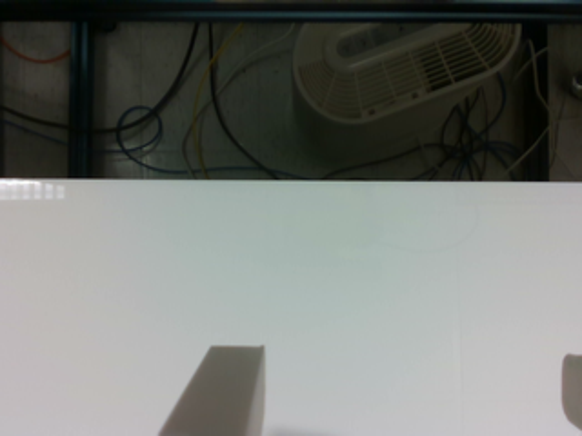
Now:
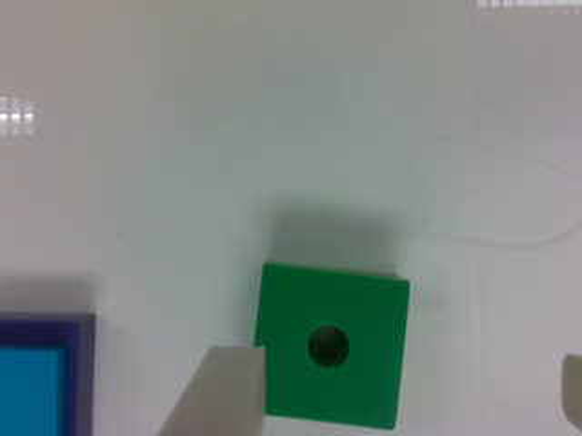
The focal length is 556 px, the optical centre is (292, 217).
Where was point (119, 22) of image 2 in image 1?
[185, 326]
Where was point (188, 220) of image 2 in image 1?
out of view
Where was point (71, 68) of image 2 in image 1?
[158, 352]
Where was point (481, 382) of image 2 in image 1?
out of view
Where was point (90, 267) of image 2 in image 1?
out of view
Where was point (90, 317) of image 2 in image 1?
out of view
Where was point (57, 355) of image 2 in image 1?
out of view
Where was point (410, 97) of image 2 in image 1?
[348, 371]
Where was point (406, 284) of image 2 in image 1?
out of view
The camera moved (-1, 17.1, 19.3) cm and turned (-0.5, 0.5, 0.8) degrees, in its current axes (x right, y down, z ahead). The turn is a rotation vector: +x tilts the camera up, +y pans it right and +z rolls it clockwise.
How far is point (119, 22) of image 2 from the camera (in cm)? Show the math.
Match in image 1: (185, 326)
Lens distortion: small
Corrected for the turn = (185, 326) rotated by (0.5, -0.5, -0.8) degrees = (182, 323)
Parallax in y = 323 - 22 = 301 px
Pixels from centre = 323 - 217 = 106 px
Depth = (focal length * move down - pixels from centre * move ahead) / parallax = (556 * 17.1 - 106 * 19.3) / 301 = (9507.6 - 2045.8) / 301 = 7461.8 / 301 = 24.8 cm
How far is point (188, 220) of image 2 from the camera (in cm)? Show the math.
Match in image 1: out of view, so can't triangulate
Depth by eye ≈ 24.9 cm
